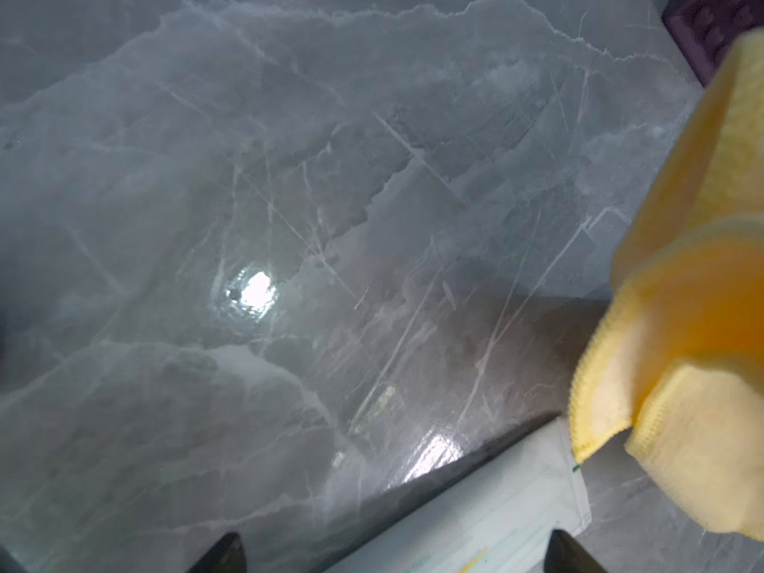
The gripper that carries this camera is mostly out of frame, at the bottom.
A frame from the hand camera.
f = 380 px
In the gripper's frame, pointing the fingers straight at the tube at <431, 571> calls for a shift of 1 cm to the right and 3 cm down.
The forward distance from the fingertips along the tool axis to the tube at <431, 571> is 2 cm.
